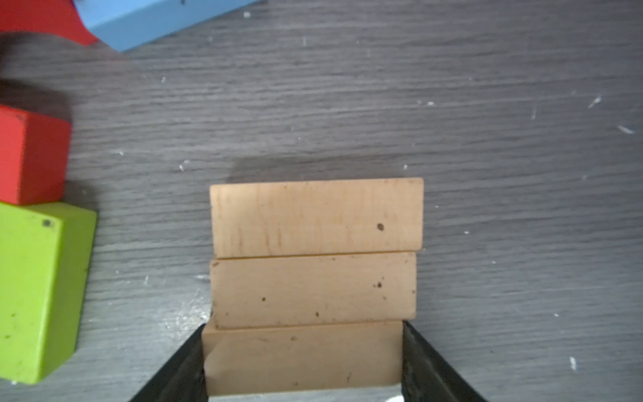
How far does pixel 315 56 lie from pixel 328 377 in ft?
0.361

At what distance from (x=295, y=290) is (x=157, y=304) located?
0.064 meters

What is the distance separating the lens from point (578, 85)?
86 mm

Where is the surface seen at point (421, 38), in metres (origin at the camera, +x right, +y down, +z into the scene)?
(0.042, -0.058, 0.085)

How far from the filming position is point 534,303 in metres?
0.096

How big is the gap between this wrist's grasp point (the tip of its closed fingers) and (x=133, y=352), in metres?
0.078

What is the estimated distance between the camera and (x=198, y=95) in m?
0.087

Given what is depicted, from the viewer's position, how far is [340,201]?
75 mm

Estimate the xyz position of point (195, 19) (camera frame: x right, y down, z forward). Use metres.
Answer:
(-0.041, -0.060, 0.080)

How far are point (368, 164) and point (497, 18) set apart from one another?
0.069m

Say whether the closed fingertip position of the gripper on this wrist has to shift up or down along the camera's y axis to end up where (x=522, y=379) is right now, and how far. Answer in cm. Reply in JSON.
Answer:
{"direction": "down", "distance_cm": 2.3}

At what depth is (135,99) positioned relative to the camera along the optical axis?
3.41 inches

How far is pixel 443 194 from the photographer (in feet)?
0.298

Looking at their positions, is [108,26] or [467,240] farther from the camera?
[467,240]

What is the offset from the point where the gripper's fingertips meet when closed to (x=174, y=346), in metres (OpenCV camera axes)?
(-0.059, 0.009, 0.004)

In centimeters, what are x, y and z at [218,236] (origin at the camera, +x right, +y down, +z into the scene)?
(-3.0, 1.1, 7.4)

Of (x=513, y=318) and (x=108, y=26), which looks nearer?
(x=108, y=26)

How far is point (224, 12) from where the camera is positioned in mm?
81

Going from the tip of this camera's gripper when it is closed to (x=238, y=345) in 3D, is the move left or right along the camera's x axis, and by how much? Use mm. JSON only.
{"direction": "left", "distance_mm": 24}

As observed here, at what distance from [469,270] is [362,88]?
0.271ft

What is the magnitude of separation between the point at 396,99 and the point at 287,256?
0.226ft

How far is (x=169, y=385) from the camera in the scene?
62mm

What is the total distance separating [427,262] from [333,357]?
52mm

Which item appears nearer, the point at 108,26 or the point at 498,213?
the point at 108,26

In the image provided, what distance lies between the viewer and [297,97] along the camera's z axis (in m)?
0.087
